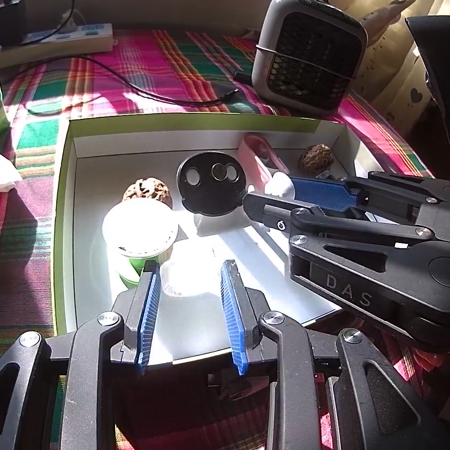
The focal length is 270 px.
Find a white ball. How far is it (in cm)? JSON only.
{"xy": [280, 183], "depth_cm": 16.0}
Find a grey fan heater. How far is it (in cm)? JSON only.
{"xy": [308, 52], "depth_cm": 22.3}
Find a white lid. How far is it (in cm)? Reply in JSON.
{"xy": [140, 228], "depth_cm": 11.5}
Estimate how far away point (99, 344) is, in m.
0.064
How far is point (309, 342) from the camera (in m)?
0.064
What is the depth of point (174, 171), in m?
0.186
